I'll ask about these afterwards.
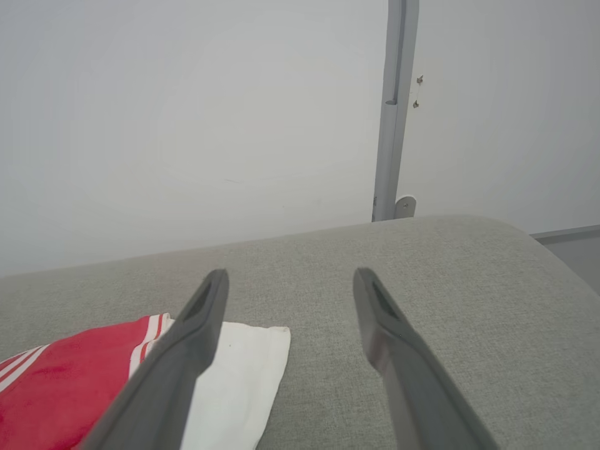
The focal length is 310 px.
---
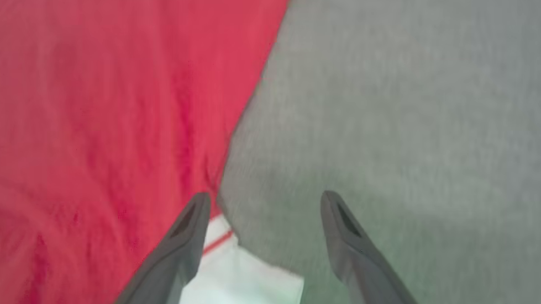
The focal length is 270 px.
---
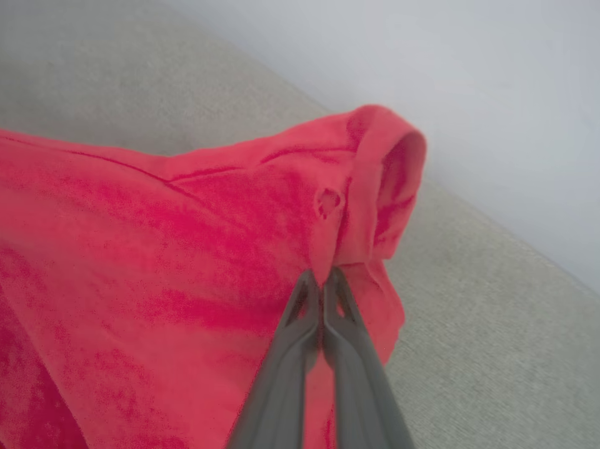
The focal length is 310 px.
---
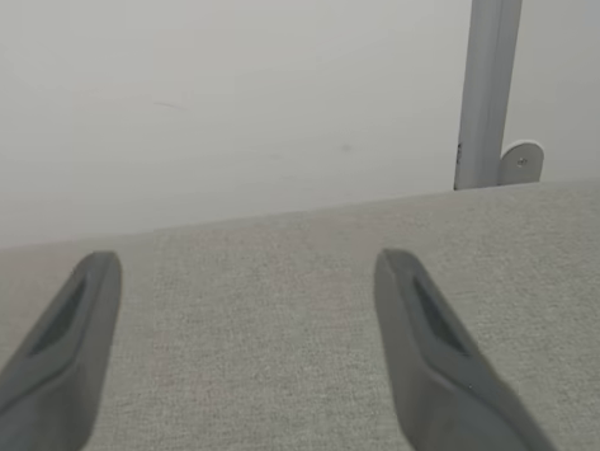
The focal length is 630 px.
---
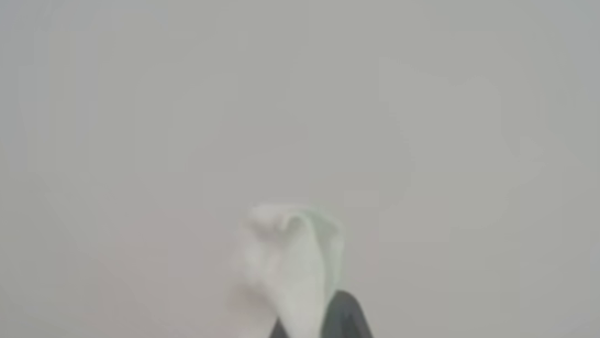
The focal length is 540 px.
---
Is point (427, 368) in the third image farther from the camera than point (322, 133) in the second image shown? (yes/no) Yes
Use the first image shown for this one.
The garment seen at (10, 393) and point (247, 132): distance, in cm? Approximately 39.5cm
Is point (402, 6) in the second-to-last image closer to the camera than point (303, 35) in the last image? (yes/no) No
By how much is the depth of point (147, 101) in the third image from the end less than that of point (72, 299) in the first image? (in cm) 6.3cm
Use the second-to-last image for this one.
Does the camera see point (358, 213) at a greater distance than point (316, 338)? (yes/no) Yes
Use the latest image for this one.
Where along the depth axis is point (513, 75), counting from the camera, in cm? Approximately 38.0cm
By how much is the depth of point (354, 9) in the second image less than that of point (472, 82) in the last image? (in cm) 19.9cm
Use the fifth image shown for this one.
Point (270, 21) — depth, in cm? Approximately 39.0cm
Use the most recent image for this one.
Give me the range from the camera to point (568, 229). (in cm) Approximately 41.2cm
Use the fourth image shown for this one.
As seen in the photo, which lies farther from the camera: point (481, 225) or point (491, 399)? Point (481, 225)
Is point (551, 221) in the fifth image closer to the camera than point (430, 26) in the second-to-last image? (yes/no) Yes
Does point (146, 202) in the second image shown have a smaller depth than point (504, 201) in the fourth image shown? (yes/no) Yes
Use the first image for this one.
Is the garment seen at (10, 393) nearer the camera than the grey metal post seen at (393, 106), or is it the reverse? The garment
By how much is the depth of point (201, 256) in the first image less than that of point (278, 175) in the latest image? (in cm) 5.8cm
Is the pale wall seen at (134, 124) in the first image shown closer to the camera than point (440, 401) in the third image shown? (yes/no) No
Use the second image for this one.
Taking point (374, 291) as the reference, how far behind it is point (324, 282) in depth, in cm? Approximately 8.3cm
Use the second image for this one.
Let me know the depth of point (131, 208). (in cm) Approximately 16.6cm
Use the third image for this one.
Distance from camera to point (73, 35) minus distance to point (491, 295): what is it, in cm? Approximately 4.3cm
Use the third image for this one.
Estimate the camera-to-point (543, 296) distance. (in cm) Approximately 23.6cm
